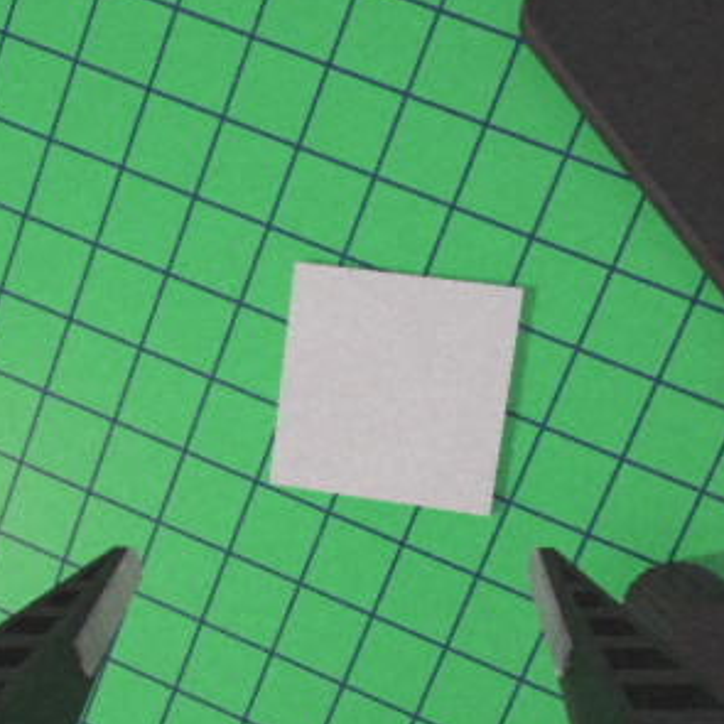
L/R offset from the jaws to the tile	14 millimeters to the right
gap fingertips the cap	107 millimeters
the tile depth from viewpoint	177 millimeters
